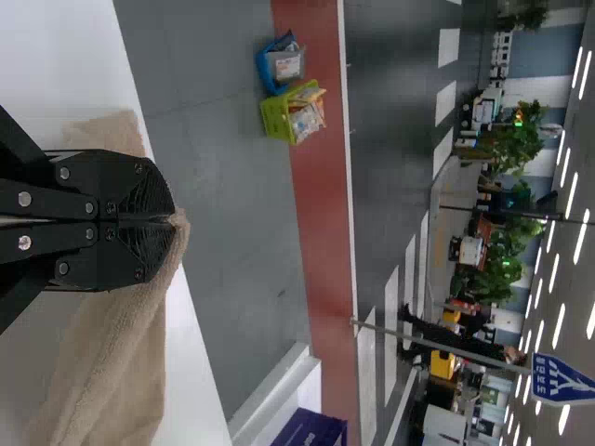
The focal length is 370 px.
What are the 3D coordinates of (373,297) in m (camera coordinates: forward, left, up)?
(4.187, -0.876, -0.900)

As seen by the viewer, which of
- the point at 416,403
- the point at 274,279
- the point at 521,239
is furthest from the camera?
the point at 521,239

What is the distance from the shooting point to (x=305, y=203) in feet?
8.157

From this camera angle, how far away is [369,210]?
12.078 feet

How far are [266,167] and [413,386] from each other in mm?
6970

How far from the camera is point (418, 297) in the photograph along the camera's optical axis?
21.279 ft

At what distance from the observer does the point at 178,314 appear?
516mm

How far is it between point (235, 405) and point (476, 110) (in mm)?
8328

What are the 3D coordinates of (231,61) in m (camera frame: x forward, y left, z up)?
(1.698, 0.307, 0.738)

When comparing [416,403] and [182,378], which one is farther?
[416,403]

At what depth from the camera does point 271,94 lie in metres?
1.975

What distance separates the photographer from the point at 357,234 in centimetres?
347.7

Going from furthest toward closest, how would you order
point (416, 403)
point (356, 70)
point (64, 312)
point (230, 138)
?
point (416, 403) > point (356, 70) > point (230, 138) > point (64, 312)

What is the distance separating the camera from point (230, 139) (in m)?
1.756

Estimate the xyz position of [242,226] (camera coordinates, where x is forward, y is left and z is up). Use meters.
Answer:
(1.923, 0.287, -0.036)

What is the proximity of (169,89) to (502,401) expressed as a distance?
35.100 ft

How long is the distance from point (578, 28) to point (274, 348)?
503.52 inches

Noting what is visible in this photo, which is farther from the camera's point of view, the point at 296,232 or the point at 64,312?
the point at 296,232

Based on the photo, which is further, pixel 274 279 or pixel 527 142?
pixel 527 142

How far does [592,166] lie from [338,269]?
6634mm

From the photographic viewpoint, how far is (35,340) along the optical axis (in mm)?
353

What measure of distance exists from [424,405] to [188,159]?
825.7 cm

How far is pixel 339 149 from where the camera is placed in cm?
286.9
